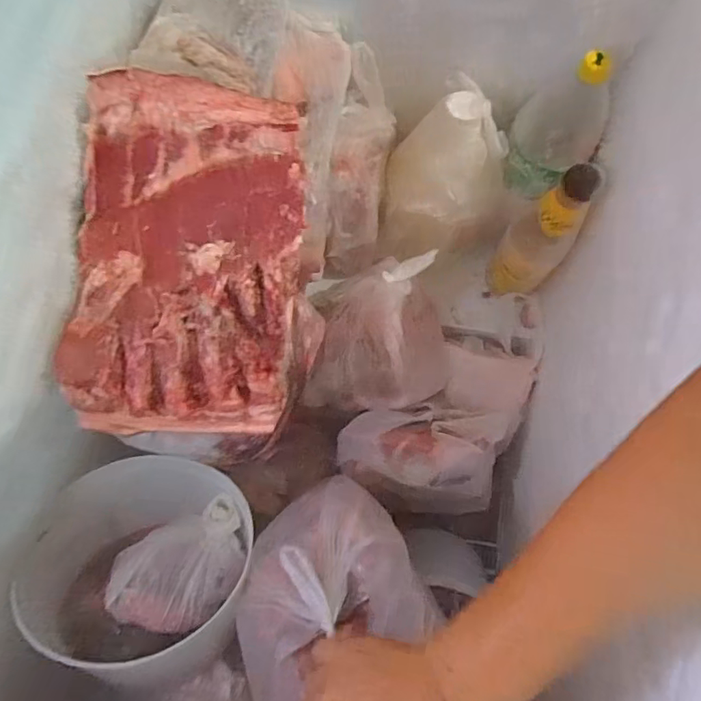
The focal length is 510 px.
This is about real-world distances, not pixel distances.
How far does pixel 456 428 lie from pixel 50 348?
47.1 centimetres

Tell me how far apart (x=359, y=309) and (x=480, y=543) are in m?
0.410

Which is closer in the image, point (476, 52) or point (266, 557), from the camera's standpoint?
point (266, 557)

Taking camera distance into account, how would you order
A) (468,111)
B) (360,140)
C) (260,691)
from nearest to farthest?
(260,691), (468,111), (360,140)

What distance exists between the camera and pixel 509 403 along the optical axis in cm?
72.2

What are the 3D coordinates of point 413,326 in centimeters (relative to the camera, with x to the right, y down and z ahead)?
(8.3, -3.2, 68.0)

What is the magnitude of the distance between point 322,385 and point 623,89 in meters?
0.477

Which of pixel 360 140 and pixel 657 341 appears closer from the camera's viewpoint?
pixel 657 341

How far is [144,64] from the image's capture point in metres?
0.474

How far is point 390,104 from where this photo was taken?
26.04 inches

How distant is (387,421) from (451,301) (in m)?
0.242

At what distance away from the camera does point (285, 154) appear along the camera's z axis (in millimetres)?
440

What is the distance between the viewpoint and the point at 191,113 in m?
0.407

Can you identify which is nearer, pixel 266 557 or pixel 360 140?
pixel 266 557

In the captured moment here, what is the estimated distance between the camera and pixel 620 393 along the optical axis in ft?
1.640

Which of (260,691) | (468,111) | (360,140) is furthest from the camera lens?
(360,140)

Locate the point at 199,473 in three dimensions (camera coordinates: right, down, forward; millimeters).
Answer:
(-167, 137, 567)

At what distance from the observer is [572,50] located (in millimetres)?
544

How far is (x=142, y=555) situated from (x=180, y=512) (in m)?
0.080

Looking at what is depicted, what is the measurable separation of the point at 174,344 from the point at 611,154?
0.513 metres

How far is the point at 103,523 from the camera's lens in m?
0.547

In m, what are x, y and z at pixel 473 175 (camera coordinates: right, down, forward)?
(0.153, -0.216, 0.633)

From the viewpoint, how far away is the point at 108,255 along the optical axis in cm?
44.6
